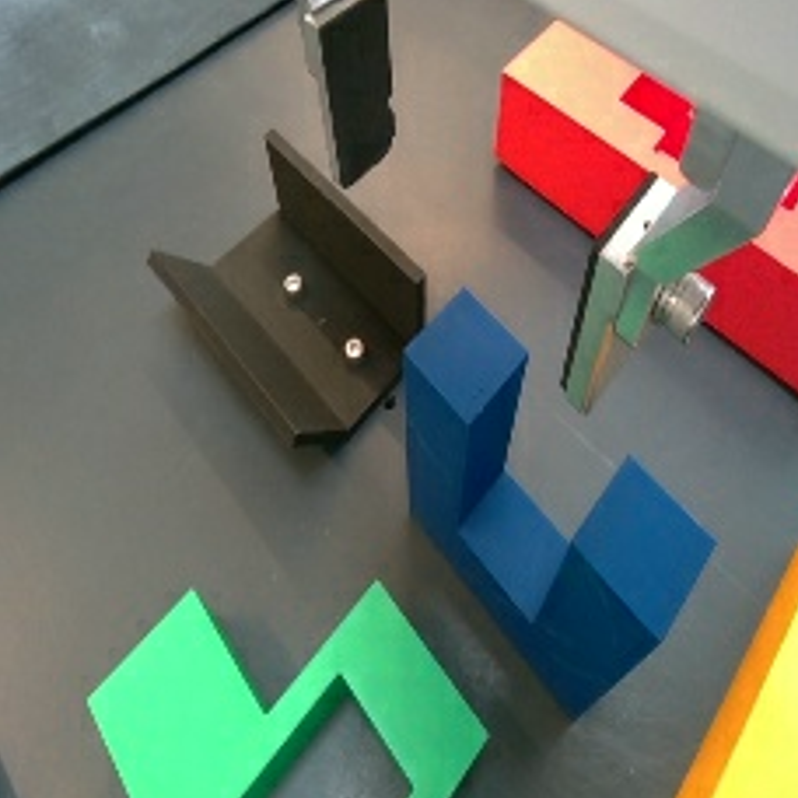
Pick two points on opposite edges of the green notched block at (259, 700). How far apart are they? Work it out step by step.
True size ≈ 13.5 cm
Opposite edges: (92, 700), (460, 700)
Apparent size = 460 − 92 = 368 px
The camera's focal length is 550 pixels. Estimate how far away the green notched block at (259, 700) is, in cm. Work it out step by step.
Depth = focal length × true size ÷ apparent size = 550 × 13.5 ÷ 368 = 20.2 cm
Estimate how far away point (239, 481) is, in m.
0.268
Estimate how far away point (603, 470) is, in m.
0.273
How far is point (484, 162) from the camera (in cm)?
36.9
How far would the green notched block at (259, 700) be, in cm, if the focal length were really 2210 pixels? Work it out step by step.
Depth = focal length × true size ÷ apparent size = 2210 × 13.5 ÷ 368 = 81.1 cm
